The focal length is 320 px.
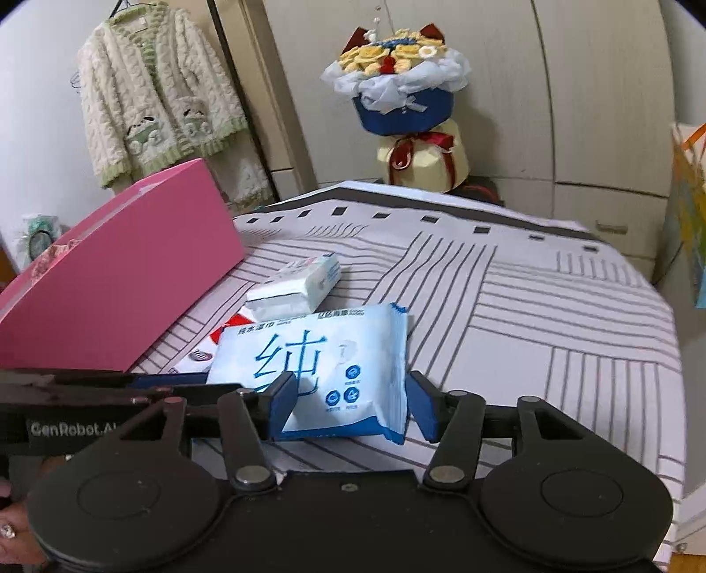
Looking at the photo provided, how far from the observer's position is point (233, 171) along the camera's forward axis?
1.140 meters

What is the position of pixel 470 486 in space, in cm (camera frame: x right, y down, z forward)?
(2.3, 3.4, 5.3)

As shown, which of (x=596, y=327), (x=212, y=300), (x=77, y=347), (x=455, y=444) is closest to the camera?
(x=455, y=444)

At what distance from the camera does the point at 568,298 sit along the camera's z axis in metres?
0.187

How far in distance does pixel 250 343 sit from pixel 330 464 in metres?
0.086

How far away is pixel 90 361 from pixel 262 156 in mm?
1134

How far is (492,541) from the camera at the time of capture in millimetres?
37

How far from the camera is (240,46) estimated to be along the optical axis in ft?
2.800

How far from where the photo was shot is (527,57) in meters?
0.495

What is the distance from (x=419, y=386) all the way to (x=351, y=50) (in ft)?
2.194

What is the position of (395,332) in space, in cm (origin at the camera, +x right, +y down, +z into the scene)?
(2.5, 1.4, 17.6)

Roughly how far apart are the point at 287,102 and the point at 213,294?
1.038 meters

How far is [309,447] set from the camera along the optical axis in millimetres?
151

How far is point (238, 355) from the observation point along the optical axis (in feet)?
0.608

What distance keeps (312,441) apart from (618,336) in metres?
0.191

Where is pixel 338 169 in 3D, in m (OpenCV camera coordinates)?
(-0.031, -0.416, 0.942)

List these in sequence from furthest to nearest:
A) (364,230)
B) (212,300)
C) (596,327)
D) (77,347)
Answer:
1. (364,230)
2. (212,300)
3. (77,347)
4. (596,327)

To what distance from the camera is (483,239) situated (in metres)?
0.272

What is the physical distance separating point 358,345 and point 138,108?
1.078 m

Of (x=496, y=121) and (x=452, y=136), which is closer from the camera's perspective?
(x=452, y=136)

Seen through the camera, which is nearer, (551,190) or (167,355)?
(167,355)

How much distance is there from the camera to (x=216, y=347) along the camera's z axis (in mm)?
220

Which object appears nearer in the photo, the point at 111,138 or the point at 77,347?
the point at 77,347
